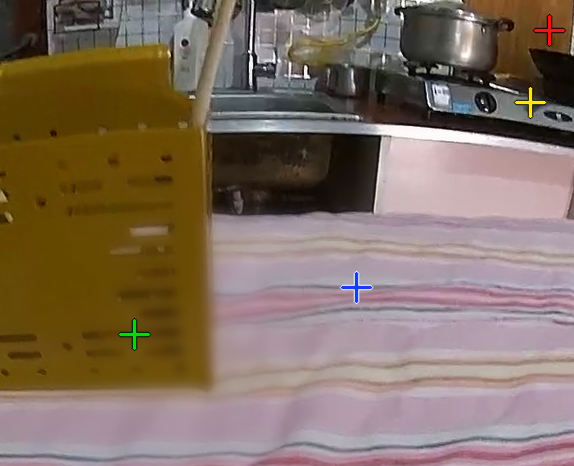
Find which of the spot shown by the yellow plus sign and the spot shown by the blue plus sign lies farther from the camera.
The spot shown by the yellow plus sign
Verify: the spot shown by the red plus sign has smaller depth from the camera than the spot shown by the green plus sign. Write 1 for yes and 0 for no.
0
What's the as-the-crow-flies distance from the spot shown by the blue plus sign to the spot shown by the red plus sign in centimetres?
Approx. 162.7 cm
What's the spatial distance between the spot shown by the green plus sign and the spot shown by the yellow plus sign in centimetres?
Approx. 115.0 cm
